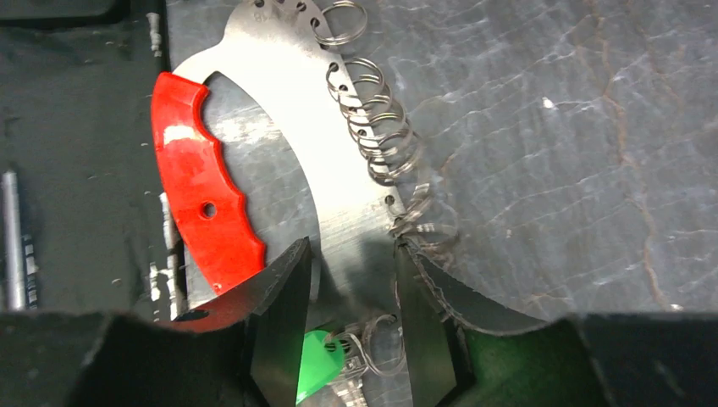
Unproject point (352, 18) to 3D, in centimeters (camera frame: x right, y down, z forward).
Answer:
(-0.2, -7.9, 15.5)

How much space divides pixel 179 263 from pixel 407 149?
0.108 meters

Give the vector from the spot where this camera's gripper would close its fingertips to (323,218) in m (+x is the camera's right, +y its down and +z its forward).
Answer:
(-0.013, -0.011, 0.006)

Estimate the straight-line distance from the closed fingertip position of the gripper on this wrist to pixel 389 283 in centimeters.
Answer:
2.4

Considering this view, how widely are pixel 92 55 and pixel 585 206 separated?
21.9cm

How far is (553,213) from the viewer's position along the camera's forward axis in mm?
158

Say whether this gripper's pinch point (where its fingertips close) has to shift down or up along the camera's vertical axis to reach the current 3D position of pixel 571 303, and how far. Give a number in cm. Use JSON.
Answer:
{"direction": "down", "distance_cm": 2.6}

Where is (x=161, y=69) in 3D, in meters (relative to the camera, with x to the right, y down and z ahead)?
(-0.082, -0.057, 0.152)

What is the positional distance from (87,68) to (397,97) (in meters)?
0.130

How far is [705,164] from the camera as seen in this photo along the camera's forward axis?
0.159m

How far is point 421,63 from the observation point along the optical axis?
156 millimetres

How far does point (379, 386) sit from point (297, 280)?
77 mm

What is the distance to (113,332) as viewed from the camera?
0.108 ft

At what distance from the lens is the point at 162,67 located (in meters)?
0.153

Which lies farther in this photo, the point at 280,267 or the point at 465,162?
the point at 465,162

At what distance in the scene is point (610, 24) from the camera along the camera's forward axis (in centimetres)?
15.7

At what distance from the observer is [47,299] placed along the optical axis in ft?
0.494

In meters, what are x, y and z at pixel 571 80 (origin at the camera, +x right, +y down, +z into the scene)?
(0.093, -0.054, 0.157)

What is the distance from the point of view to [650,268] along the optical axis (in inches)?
6.27

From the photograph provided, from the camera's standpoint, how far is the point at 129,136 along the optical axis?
0.497 ft

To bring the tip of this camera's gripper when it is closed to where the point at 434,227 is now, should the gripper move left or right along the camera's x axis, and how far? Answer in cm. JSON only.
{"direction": "right", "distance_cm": 3.5}

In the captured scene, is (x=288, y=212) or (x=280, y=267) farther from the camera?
(x=288, y=212)

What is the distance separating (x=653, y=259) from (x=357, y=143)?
0.456ft

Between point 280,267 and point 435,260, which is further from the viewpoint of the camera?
point 435,260

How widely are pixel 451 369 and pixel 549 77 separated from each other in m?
0.144
